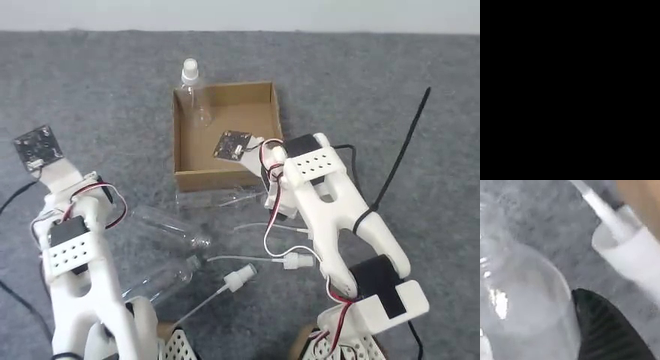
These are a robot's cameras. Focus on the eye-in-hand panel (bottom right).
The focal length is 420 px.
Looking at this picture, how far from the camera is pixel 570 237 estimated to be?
0.16m

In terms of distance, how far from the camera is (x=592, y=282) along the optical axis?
0.574 feet

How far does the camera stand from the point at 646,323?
19.0 cm

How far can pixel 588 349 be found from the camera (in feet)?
0.35

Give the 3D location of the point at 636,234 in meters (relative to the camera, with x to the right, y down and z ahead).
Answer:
(0.022, -0.012, 0.147)

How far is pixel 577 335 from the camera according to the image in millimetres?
117

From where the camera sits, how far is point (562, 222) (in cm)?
16.0

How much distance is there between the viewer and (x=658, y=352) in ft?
0.65

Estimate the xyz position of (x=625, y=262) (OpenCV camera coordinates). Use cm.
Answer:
(1.9, -0.3, 15.3)

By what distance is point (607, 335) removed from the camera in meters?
0.11

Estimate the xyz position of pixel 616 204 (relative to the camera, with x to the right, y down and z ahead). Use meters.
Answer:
(0.017, -0.024, 0.160)

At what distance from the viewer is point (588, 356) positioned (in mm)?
104

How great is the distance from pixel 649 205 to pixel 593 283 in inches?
2.66
